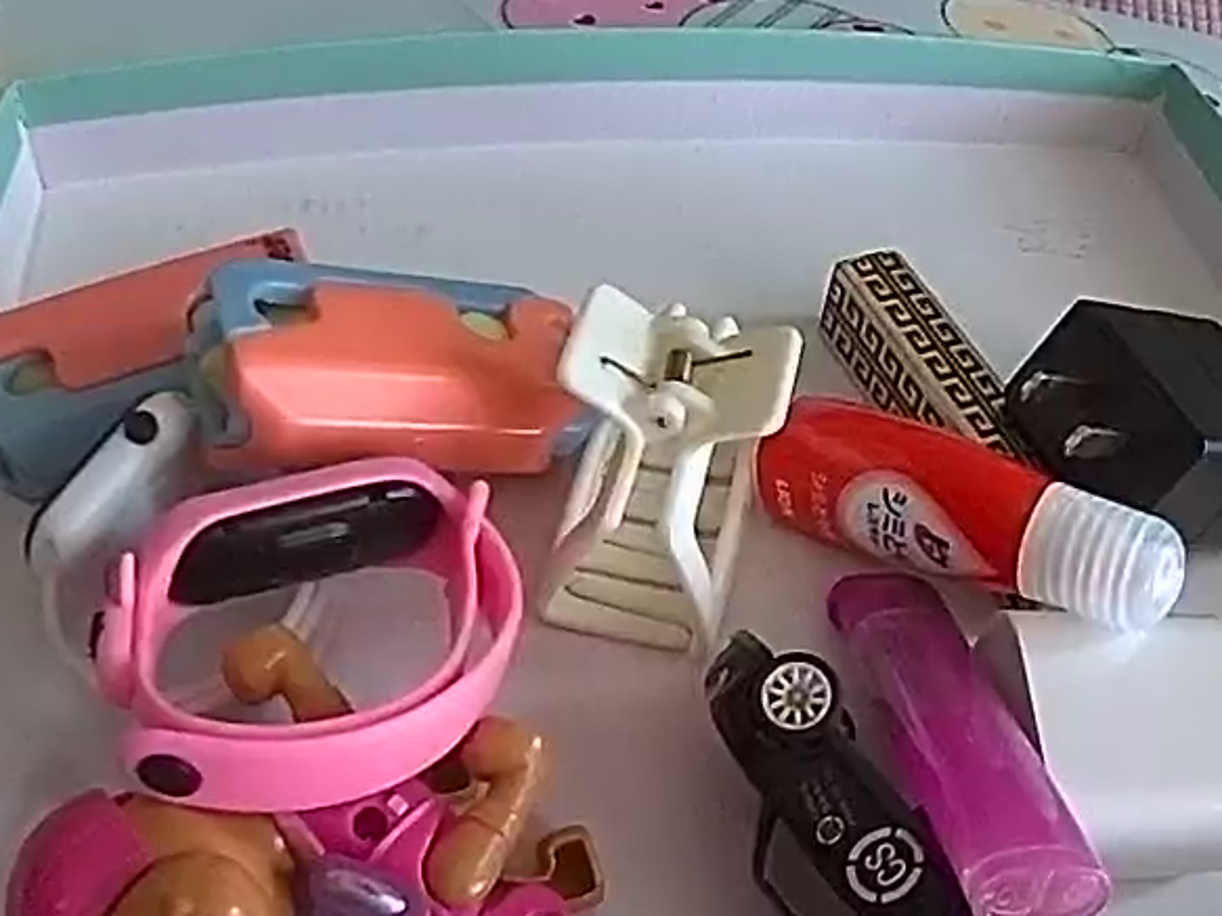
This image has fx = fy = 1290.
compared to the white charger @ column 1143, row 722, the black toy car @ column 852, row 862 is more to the left in this shot.
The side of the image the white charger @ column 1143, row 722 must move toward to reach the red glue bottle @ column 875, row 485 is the left.
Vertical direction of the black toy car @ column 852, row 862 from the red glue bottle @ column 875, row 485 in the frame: down
